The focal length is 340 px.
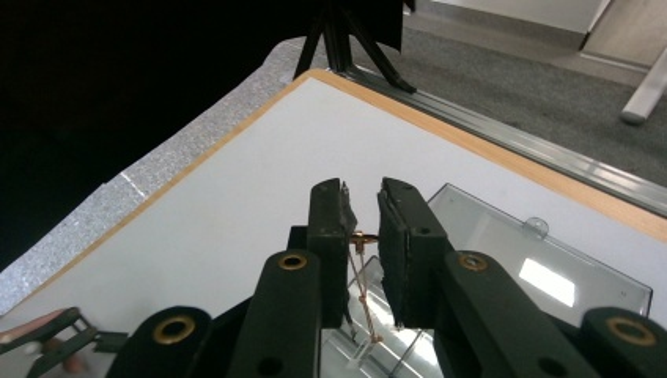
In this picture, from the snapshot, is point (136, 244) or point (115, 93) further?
point (115, 93)

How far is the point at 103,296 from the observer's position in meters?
0.353

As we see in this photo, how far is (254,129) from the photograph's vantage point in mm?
461

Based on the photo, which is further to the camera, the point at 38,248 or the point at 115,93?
the point at 38,248

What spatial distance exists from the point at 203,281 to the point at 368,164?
0.217 meters

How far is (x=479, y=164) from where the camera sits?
373 mm

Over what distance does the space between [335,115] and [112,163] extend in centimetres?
102.1

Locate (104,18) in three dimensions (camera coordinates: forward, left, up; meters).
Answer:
(0.916, 0.617, 0.460)

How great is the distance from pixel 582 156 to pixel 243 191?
44.80 inches

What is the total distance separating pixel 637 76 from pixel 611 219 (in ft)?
4.578

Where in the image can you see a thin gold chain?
[362,296]

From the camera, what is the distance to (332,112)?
457 millimetres

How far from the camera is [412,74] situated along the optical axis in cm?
148.6

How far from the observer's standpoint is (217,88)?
1312 mm

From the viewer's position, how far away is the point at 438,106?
133.0 centimetres

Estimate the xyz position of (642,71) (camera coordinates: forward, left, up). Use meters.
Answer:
(1.288, -1.173, 0.443)

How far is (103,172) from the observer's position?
113.8 centimetres
